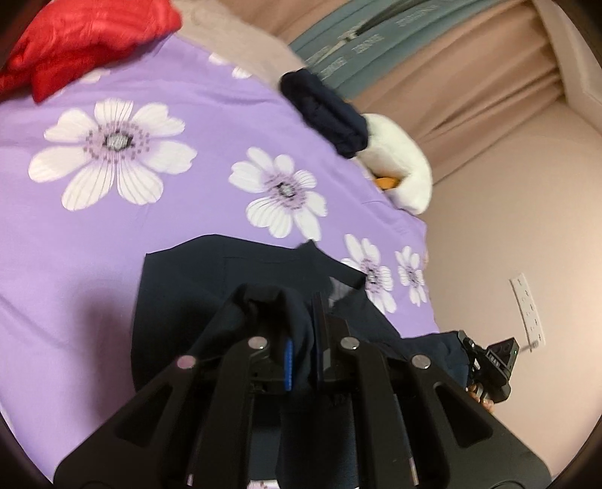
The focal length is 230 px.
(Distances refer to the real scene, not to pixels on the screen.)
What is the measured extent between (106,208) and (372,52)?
132.5 centimetres

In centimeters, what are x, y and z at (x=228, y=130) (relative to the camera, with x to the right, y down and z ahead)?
(-15.2, -22.8, 42.8)

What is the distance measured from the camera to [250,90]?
47.1 centimetres

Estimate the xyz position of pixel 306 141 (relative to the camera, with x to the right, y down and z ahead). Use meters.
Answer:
(0.015, -0.262, 0.582)

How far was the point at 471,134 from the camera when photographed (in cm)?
114.7

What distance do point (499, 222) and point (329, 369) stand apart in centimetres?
152.4

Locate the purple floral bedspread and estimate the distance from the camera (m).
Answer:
(188, 210), 0.284 m

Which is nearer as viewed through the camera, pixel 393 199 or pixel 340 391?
pixel 340 391

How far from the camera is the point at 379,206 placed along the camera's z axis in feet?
2.51

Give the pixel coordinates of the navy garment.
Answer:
(211, 286)

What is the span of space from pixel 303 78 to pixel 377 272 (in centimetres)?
56.8

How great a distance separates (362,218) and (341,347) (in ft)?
2.12

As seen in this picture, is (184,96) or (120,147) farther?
(184,96)

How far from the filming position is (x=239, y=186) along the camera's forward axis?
0.38 metres

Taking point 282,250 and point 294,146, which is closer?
point 282,250

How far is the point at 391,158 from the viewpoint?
76.1 centimetres

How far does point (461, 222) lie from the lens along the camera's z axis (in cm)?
123.8

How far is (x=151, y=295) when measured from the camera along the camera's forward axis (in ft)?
0.62

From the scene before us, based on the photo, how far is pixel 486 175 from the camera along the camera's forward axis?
1.18m
